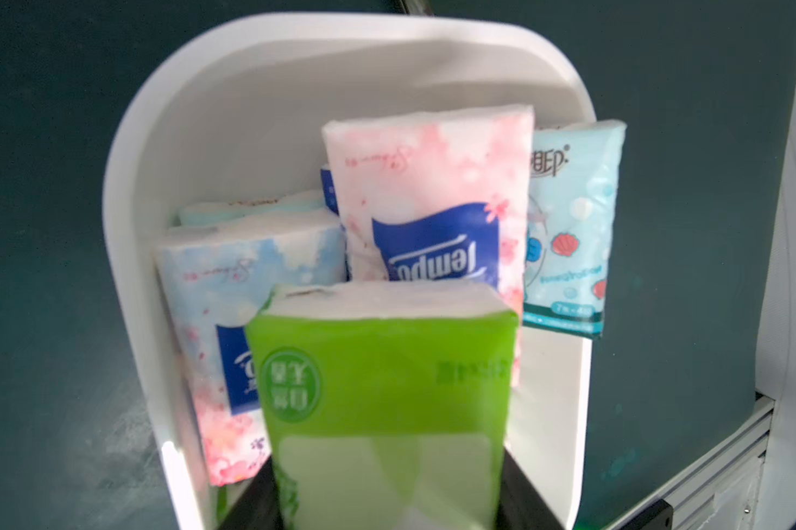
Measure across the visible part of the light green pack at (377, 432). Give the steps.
Real size ~ 4.2 cm
Edges: (268, 432), (505, 432)
Size in the image = 505 - 268 = 237 px
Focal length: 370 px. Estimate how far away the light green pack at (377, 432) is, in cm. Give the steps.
Depth = focal length * real size / size in the image = 370 * 4.2 / 237 = 6.6 cm
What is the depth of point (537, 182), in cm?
12.1
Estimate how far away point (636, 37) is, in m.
0.224
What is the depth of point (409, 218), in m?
0.092
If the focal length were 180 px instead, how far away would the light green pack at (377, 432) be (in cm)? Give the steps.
Depth = focal length * real size / size in the image = 180 * 4.2 / 237 = 3.2 cm
